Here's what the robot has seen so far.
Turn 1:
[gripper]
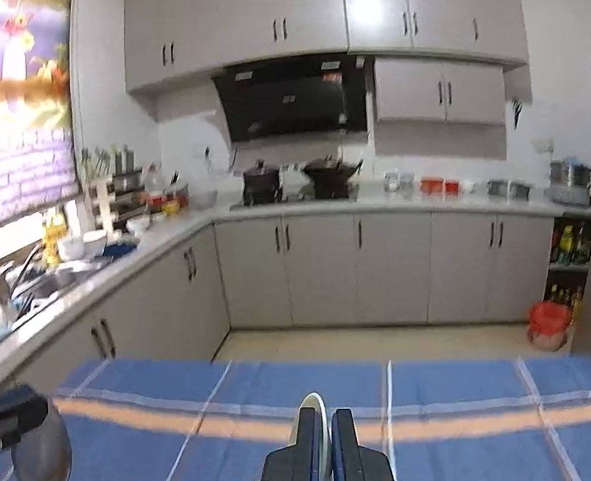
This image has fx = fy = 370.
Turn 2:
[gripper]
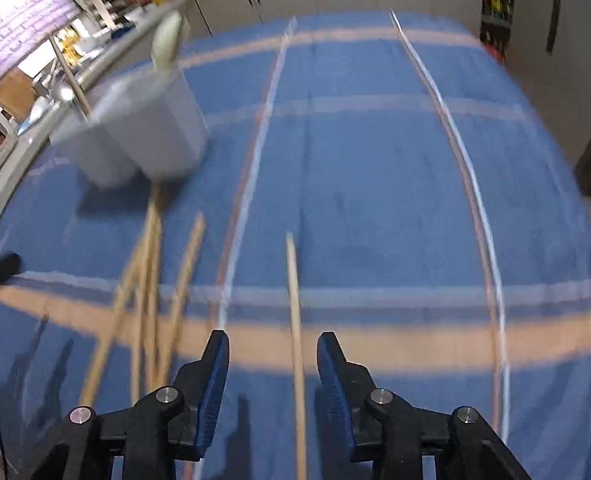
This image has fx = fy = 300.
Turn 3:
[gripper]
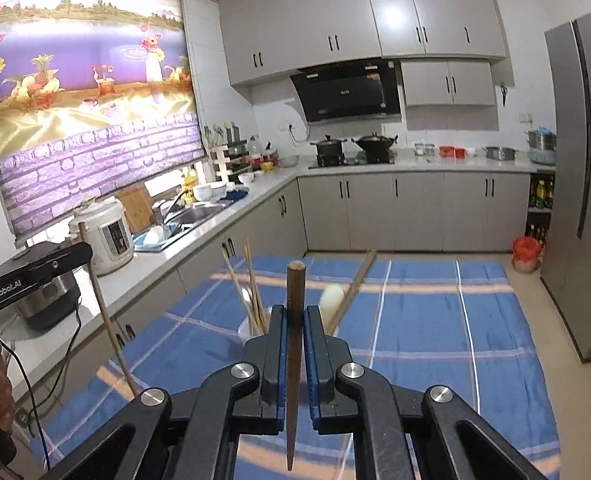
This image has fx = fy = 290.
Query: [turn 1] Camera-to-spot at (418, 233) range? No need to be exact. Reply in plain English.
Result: Roughly 1.9 m from the viewpoint.
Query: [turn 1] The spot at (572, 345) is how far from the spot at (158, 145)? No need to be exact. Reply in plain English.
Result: 3.0 m or so.
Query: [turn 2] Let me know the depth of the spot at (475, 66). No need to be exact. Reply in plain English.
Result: Around 0.3 m.
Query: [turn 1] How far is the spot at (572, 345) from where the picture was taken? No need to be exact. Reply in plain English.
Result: That's 1.5 m.
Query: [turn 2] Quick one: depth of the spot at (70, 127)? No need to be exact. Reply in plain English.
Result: Roughly 0.2 m.
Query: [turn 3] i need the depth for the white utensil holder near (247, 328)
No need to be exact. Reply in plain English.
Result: Roughly 0.5 m from the viewpoint.
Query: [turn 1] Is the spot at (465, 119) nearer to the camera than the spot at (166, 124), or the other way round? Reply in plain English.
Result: The spot at (465, 119), it seems.
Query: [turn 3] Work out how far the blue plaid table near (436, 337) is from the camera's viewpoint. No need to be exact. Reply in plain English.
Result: Around 0.5 m.
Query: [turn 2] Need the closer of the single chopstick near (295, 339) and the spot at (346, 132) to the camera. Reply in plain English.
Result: The single chopstick near (295, 339) sits closer.
